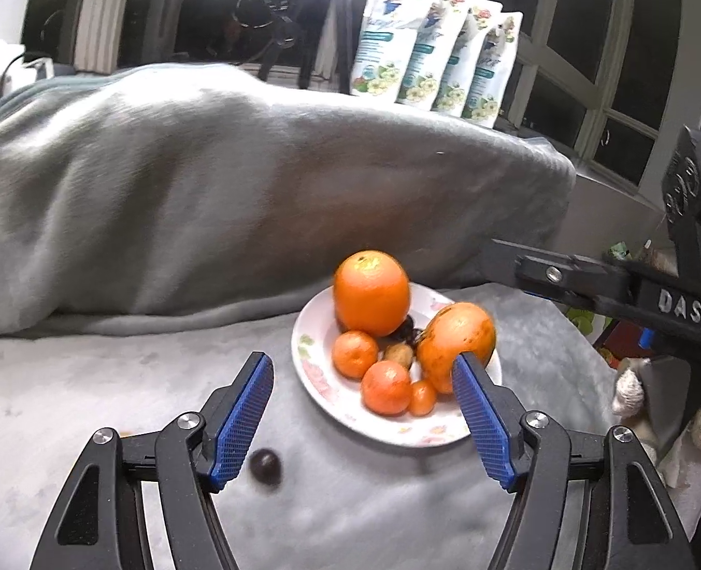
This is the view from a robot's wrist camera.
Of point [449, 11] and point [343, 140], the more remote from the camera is point [449, 11].
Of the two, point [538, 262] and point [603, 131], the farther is point [603, 131].
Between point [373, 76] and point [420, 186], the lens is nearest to point [420, 186].
